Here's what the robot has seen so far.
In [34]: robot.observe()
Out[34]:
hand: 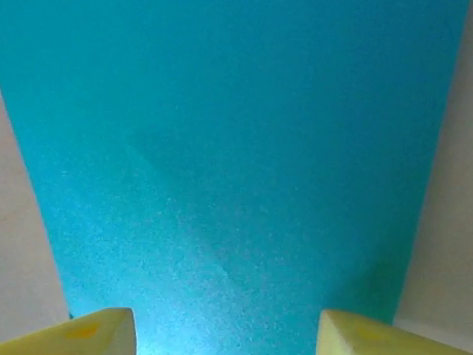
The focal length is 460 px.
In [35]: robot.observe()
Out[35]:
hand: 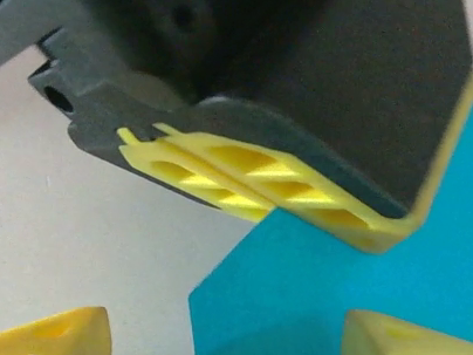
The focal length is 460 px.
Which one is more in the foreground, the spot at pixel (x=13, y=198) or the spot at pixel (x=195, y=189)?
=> the spot at pixel (x=195, y=189)
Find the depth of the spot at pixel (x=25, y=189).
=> 0.155 m
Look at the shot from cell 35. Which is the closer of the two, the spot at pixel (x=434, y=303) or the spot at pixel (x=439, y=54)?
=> the spot at pixel (x=439, y=54)
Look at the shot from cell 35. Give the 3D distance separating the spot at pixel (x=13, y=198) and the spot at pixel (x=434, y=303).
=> 0.138 m
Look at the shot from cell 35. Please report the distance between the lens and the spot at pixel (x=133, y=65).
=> 0.046 m
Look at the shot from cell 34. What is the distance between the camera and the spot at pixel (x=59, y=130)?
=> 0.112 m
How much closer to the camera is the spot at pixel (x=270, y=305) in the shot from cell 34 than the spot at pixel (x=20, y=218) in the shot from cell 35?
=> 0.039 m
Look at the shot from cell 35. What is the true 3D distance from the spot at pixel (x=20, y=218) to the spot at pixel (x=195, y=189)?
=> 0.087 m
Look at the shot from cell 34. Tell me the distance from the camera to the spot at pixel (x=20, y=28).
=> 0.102 m
